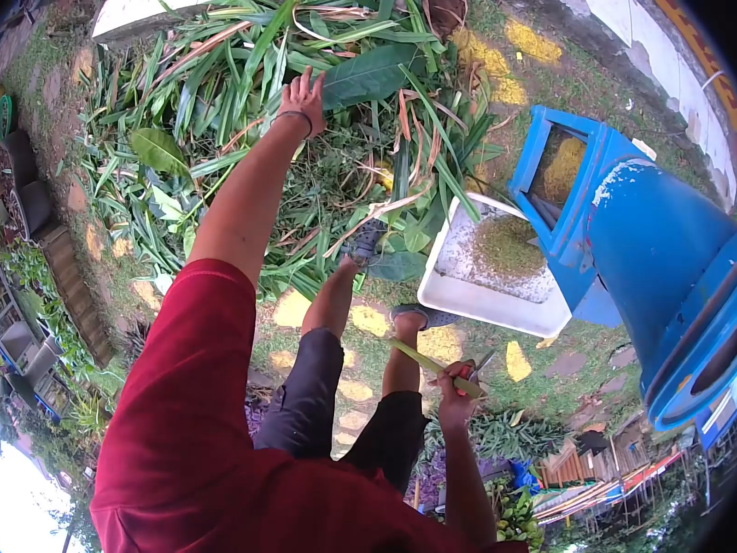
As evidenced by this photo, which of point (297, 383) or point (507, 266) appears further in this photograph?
point (507, 266)

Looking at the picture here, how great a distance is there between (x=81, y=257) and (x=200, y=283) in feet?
7.027

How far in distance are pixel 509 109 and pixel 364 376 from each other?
1412 millimetres

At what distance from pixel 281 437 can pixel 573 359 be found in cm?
152.2

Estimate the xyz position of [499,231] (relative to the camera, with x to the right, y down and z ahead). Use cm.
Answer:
(44.5, -15.2, 87.8)

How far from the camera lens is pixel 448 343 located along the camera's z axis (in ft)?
4.156

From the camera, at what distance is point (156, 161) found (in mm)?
549

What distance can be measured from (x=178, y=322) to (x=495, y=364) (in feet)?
4.836

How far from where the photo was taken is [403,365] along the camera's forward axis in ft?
2.890

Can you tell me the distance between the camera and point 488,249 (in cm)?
93.8

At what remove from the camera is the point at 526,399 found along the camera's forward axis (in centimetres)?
147.0

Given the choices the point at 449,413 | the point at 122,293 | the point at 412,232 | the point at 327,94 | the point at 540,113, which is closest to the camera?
the point at 449,413

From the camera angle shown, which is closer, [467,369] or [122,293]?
[467,369]

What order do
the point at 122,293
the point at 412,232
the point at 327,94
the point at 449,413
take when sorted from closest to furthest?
the point at 449,413 < the point at 327,94 < the point at 412,232 < the point at 122,293

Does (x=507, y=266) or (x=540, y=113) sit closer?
(x=540, y=113)

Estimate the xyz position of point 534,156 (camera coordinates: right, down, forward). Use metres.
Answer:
(0.479, -0.340, 0.651)

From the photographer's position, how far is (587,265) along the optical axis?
440 millimetres

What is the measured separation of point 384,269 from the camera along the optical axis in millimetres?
1059

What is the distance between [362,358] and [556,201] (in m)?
1.134

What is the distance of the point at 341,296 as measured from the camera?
786 millimetres

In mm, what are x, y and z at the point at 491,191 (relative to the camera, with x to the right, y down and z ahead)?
(404, -276, 833)

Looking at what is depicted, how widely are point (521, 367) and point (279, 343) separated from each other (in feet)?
4.317

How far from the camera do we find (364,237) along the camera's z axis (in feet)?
3.037
